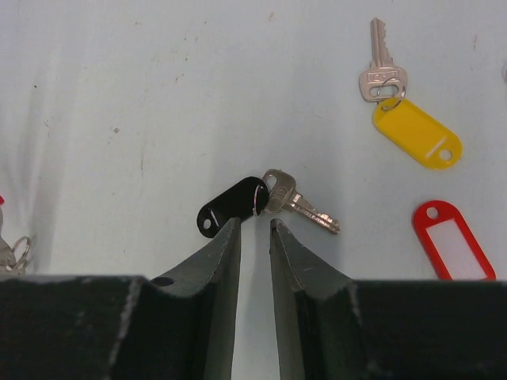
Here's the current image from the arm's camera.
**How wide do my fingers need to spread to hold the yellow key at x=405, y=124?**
about 2.2 cm

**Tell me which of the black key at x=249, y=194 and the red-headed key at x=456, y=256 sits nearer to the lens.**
the red-headed key

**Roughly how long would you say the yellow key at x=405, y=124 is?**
about 5.0 cm

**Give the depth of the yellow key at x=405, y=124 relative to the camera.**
about 16.3 cm

